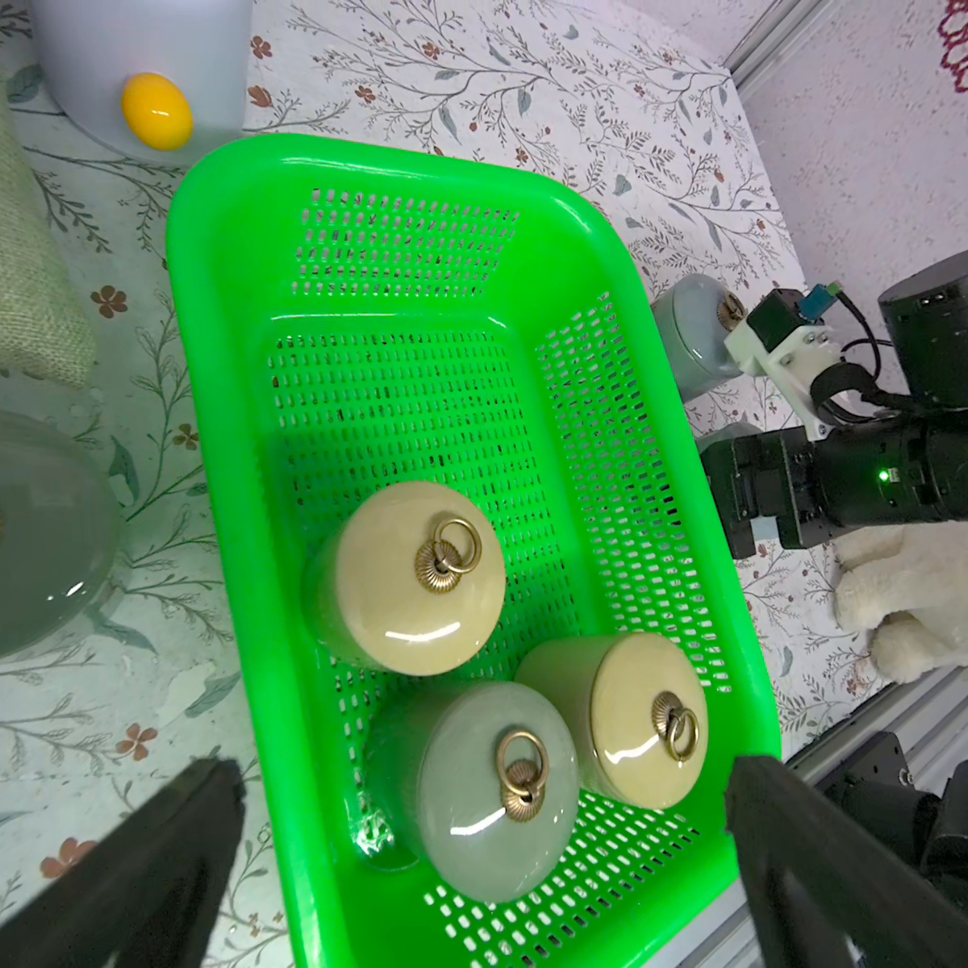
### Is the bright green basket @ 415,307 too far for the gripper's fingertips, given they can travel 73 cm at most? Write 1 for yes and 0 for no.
0

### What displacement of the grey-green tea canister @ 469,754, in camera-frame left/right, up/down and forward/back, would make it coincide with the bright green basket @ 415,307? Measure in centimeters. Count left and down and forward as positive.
(+4, -21, +14)

